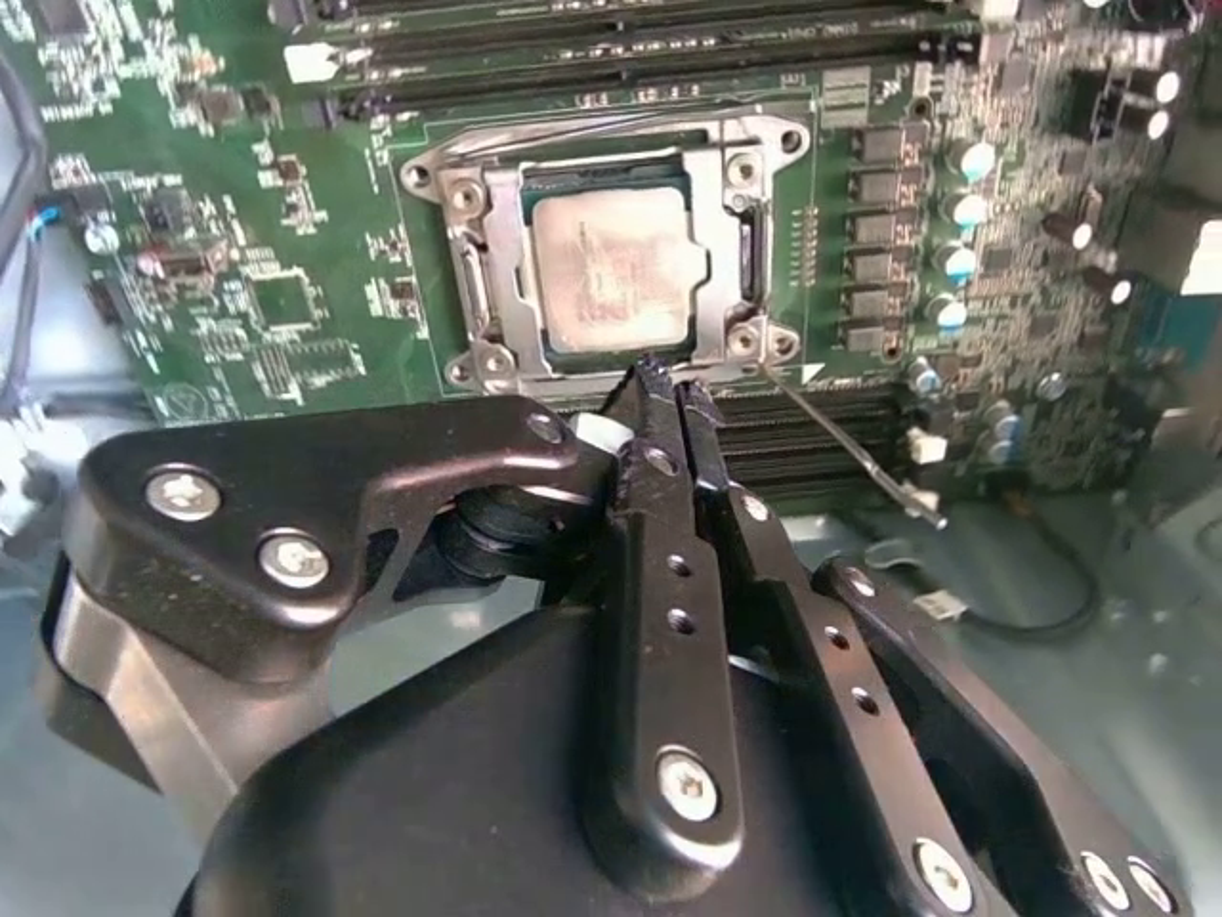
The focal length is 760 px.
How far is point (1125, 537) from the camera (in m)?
0.21
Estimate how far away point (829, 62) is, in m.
0.18
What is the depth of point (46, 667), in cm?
7.5
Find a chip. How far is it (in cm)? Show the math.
Pixel: (621, 266)
Edges: (540, 278), (707, 260)
Apparent size = sqrt((707 - 540)^2 + (278 - 260)^2) = 168 px
True size ≈ 4.4 cm
Depth = focal length * true size / apparent size = 760 * 4.4 / 168 = 19.9 cm
